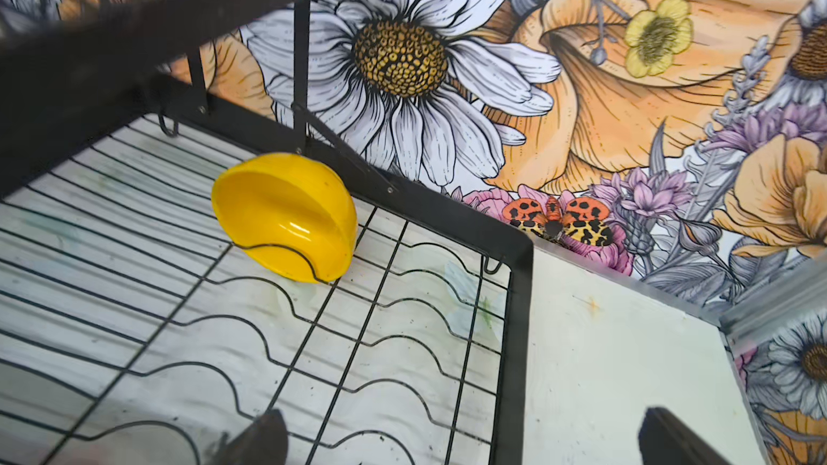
Distance from the jaw tips to the yellow bowl located at [289, 217] along the approach axis (centimetres)? approx. 22.1 cm
Could you work out how far sideways the hand must move to line up with the yellow bowl located at [289, 217] (centimetres)? left by 14.9 cm
